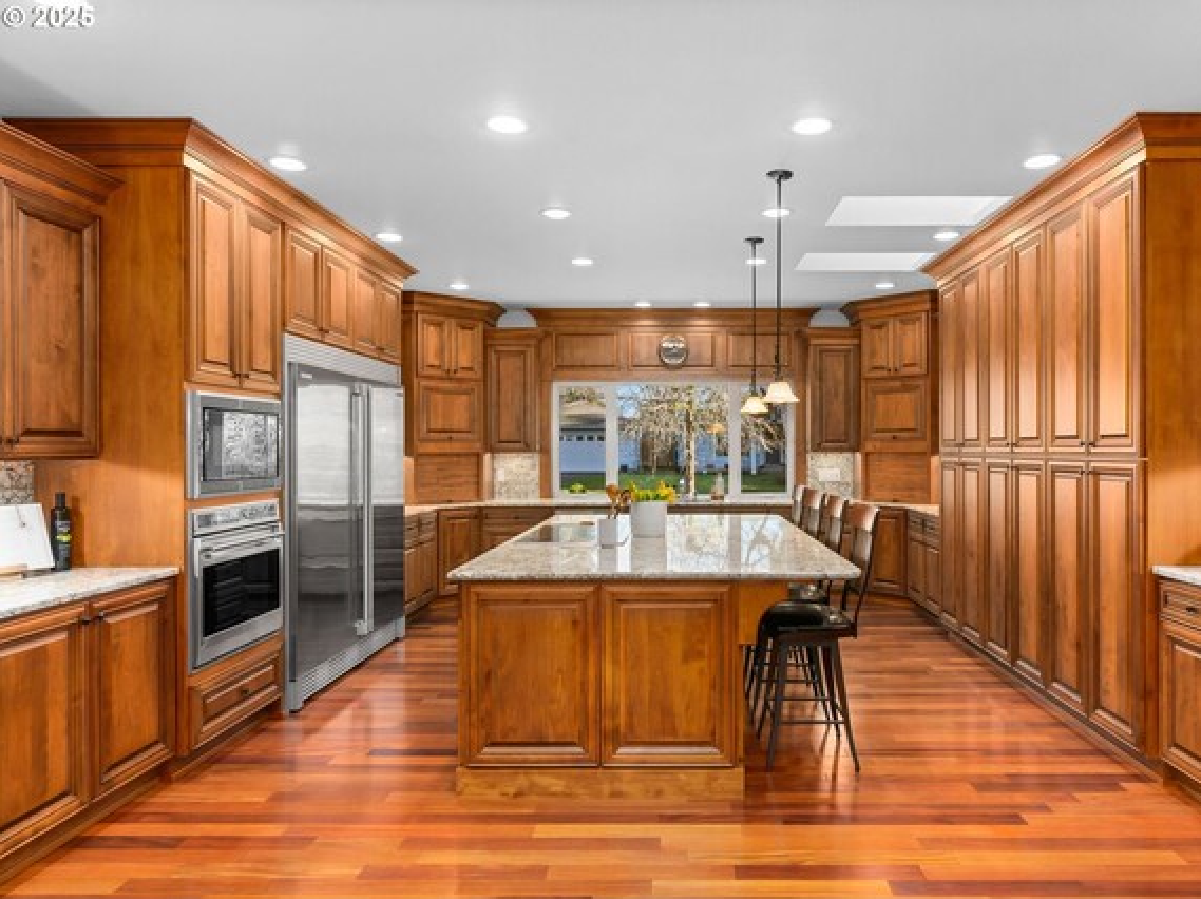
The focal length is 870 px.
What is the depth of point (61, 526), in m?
3.373
